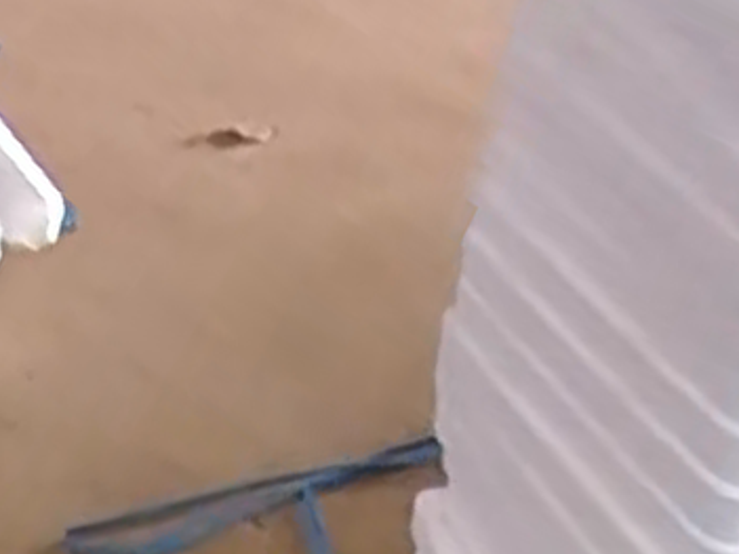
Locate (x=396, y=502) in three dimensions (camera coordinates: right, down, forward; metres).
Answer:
(0.025, 0.205, 1.353)

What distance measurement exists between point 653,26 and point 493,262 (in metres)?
0.184

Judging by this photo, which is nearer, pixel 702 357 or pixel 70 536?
pixel 702 357

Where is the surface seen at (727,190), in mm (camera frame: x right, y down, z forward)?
(154, -37, 654)

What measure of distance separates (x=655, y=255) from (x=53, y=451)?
32.48 inches

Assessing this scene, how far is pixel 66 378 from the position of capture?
1.550 meters

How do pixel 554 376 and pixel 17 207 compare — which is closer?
pixel 554 376

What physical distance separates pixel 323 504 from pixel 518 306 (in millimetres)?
580

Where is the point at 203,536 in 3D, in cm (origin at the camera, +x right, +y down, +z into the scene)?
(-14.6, 22.7, 129.5)

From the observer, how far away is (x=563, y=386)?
2.601ft

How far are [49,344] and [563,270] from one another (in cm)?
93.2

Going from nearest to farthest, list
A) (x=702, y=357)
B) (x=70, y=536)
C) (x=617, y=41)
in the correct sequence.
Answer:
(x=702, y=357) → (x=617, y=41) → (x=70, y=536)

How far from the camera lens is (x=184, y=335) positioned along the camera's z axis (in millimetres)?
1633

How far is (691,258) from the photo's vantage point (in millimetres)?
686

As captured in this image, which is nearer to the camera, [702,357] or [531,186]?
[702,357]

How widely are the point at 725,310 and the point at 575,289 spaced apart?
5.22 inches

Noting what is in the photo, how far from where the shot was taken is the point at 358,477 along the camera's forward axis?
136.2 cm

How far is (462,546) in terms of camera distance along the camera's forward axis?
92.8cm

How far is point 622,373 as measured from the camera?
29.33 inches

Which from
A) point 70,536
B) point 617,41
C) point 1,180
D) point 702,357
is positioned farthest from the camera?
point 1,180

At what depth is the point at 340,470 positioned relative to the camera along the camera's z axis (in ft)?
4.484

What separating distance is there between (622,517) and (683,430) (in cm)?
7.0

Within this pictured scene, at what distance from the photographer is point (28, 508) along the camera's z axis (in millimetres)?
1297
